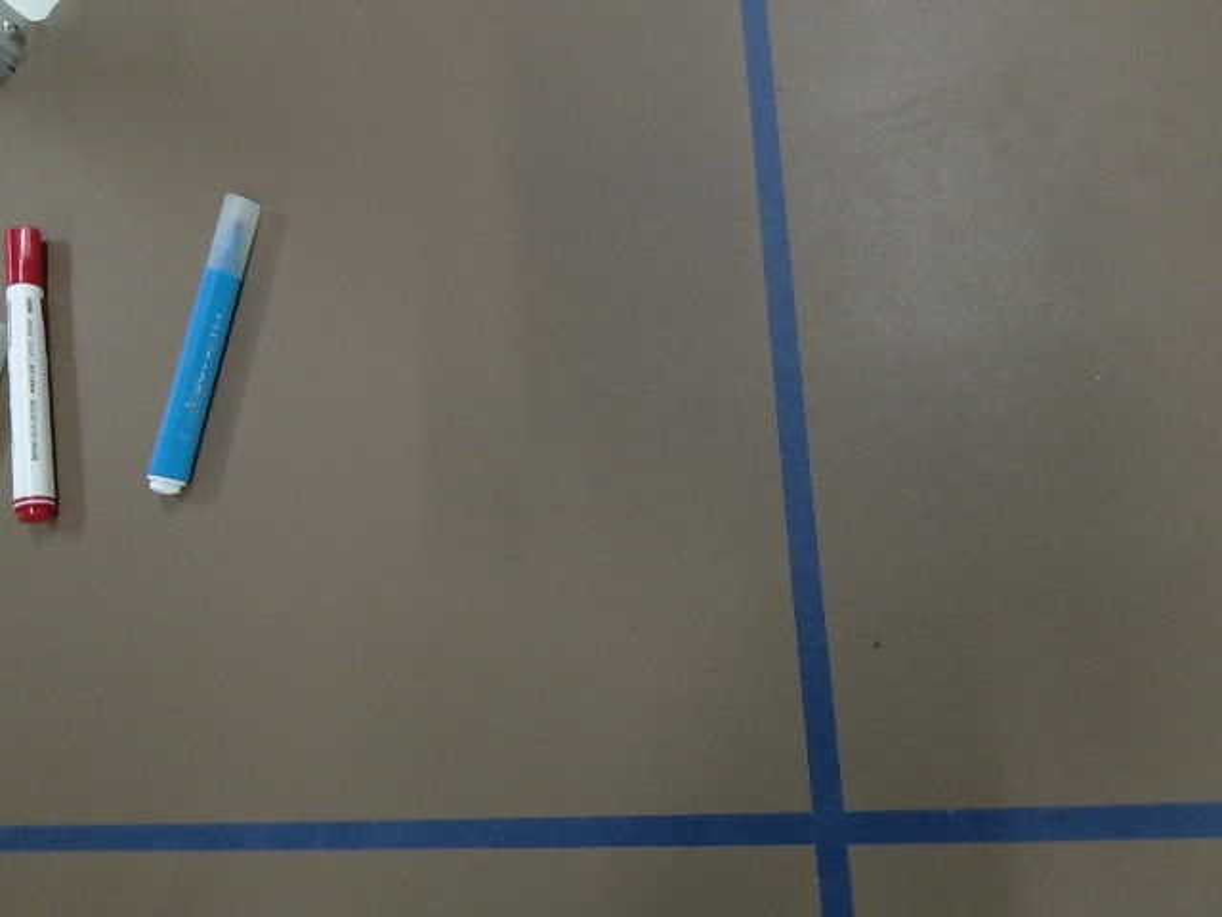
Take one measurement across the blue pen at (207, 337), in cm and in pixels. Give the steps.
Physical size ≈ 13.3 cm
Endpoints: (164, 493), (246, 198)
Apparent size = √((246 − 164)² + (493 − 198)²) = 306 px
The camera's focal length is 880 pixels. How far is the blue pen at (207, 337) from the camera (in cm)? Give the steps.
Depth = focal length × physical size / apparent size = 880 × 13.3 / 306 = 38.2 cm
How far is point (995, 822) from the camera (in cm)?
27.5
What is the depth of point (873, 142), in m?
0.334
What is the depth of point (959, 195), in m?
0.321
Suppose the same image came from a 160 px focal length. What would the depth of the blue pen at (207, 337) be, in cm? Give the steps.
Depth = focal length × physical size / apparent size = 160 × 13.3 / 306 = 7.0 cm
